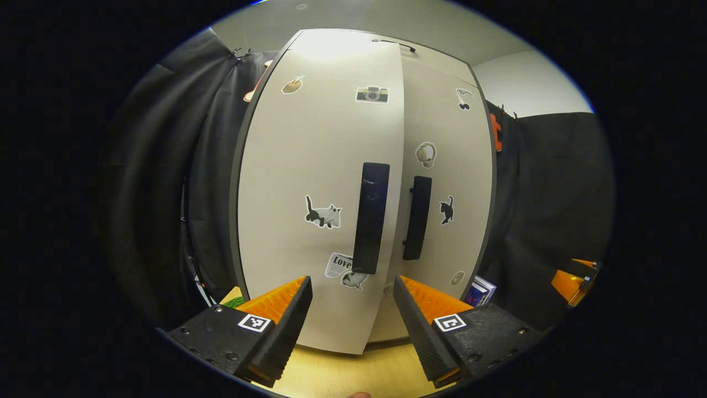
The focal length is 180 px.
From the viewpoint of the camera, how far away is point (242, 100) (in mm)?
506

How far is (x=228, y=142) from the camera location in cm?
51.5

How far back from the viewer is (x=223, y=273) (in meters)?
0.533

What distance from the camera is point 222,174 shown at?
523 mm

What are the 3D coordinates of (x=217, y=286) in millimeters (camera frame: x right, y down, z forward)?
(-586, 418, 508)

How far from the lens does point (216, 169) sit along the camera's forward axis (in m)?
0.504

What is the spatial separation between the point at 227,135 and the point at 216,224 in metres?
0.387

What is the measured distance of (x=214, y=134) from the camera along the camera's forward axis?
476 mm

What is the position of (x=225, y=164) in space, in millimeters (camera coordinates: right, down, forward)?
(-481, -158, 522)

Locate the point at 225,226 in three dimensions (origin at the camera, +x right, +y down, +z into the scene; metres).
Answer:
(-0.495, 0.111, 0.546)

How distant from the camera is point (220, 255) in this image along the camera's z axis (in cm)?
52.8

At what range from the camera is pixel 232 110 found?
1.642 ft

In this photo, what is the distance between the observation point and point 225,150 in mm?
515
